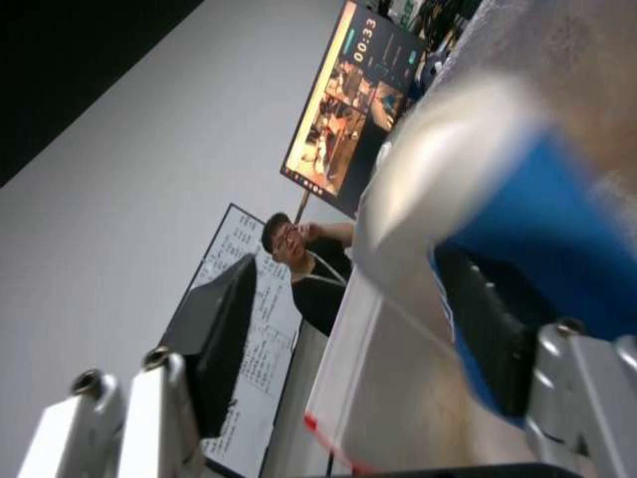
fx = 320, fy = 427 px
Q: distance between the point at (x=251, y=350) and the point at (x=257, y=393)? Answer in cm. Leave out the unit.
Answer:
23
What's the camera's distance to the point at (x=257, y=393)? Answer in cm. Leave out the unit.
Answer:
226
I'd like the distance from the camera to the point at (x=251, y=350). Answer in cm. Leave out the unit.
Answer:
233
